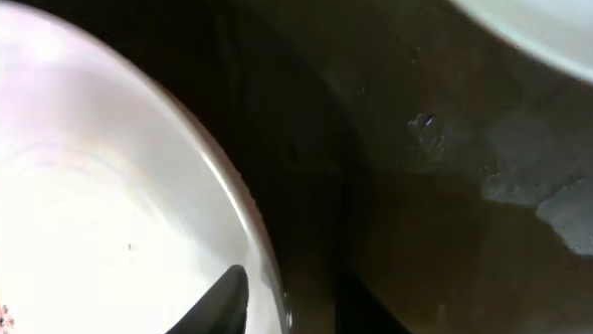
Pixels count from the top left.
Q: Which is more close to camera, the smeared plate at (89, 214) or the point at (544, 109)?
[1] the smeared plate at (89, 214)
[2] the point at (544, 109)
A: [2]
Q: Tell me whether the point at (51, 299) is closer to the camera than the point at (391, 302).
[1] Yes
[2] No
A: [2]
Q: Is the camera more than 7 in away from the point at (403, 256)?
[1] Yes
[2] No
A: [2]
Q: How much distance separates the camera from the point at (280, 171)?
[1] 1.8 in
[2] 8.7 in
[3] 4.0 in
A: [3]
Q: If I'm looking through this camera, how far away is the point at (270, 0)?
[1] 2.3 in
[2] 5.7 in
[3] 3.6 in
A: [3]
